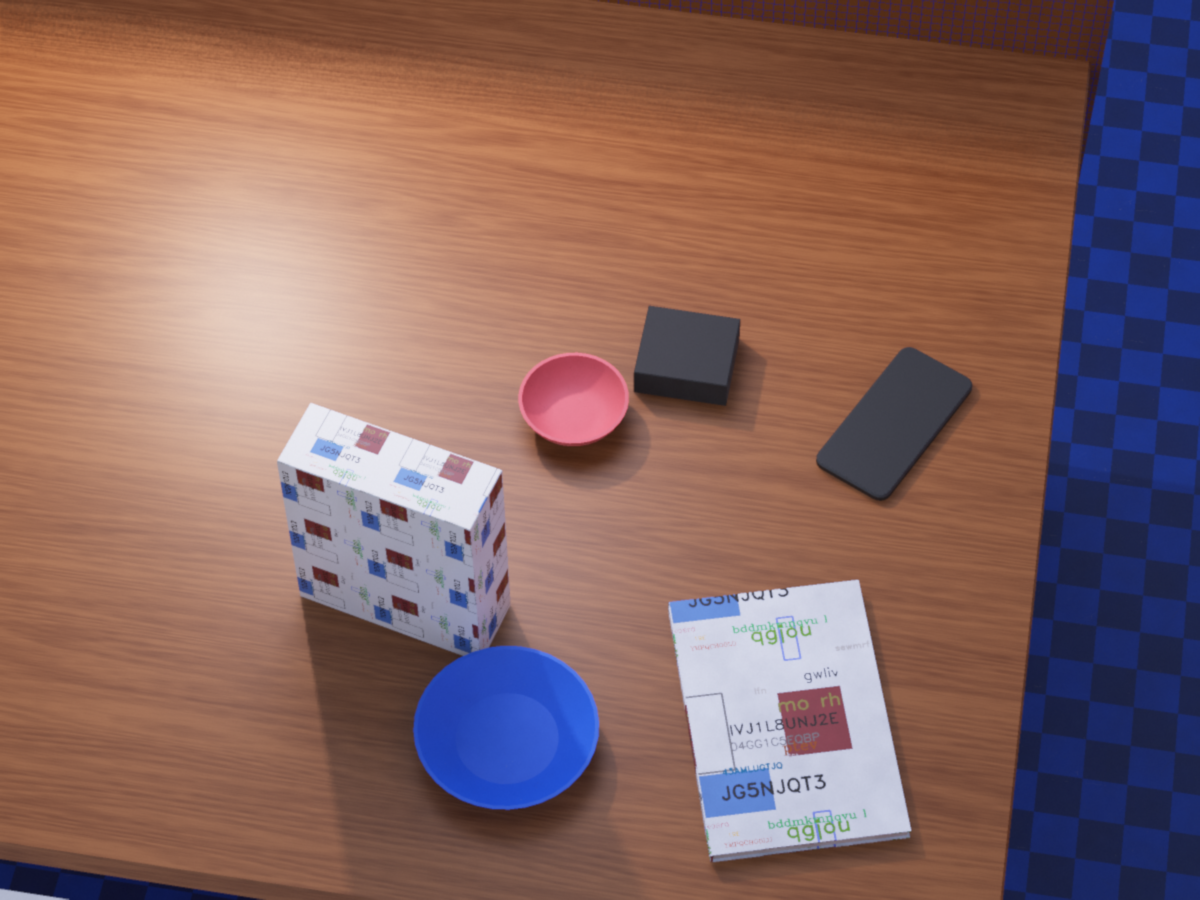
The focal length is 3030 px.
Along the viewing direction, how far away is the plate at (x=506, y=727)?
7.9 feet
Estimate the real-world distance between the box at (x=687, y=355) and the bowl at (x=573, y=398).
0.3 feet
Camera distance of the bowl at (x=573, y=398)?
8.5 feet
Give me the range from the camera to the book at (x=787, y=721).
7.9 feet
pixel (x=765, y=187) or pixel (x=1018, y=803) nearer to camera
pixel (x=765, y=187)
